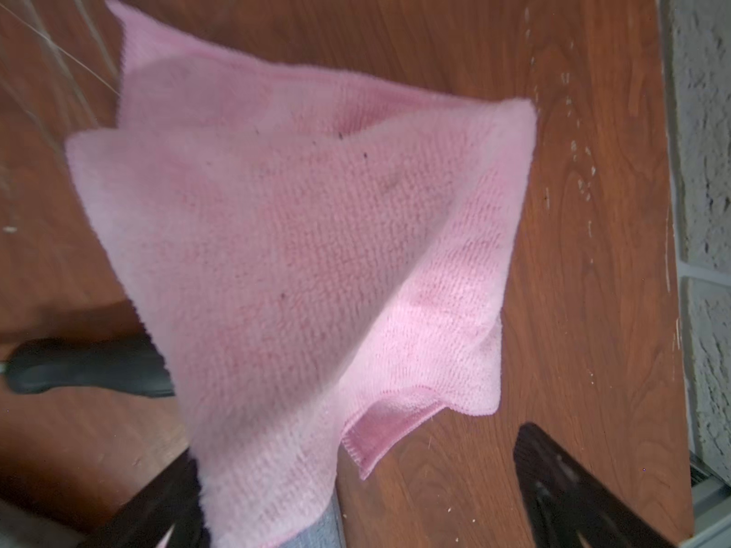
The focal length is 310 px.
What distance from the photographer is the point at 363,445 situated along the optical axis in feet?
0.588

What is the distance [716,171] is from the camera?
20.5 cm

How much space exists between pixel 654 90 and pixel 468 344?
185 mm

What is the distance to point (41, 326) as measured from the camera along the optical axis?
140 mm

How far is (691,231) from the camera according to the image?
232mm

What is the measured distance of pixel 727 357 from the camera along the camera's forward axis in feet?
0.794

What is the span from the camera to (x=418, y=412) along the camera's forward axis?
17.9cm

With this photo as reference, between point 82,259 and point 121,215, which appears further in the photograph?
point 82,259

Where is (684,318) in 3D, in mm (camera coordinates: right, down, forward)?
(287, 37, 261)

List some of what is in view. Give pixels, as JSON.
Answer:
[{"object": "cloth", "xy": [306, 246]}]

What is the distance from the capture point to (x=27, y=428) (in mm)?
148

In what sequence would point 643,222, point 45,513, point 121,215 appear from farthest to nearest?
1. point 643,222
2. point 45,513
3. point 121,215

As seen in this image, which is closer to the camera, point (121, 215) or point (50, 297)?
point (121, 215)

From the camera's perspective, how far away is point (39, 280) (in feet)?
0.446

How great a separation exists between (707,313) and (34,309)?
44.2 cm

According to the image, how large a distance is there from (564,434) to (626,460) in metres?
0.075

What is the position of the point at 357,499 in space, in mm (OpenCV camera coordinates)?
(-4, 132, 194)

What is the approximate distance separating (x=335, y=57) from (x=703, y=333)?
35.6cm
